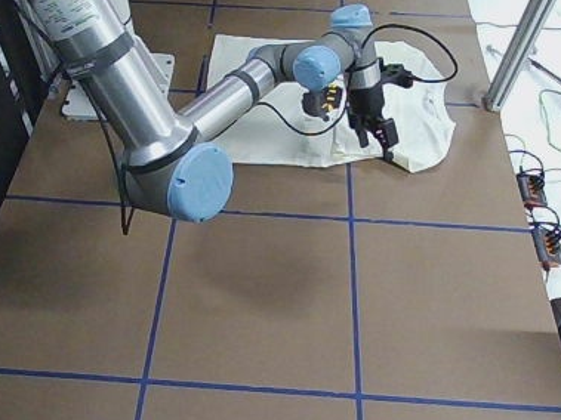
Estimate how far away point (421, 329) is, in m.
1.087
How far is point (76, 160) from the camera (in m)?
1.339
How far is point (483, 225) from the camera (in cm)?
122.6
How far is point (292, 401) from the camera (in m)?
1.001
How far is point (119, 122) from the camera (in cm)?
72.2
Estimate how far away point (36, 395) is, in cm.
100.5
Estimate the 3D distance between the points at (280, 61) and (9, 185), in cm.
71.5
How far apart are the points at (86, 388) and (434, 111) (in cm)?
107.8
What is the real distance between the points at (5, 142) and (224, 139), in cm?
54.0
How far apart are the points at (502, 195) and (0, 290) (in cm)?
112.9
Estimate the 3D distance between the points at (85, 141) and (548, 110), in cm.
130.2
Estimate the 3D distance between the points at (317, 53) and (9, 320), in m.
0.785
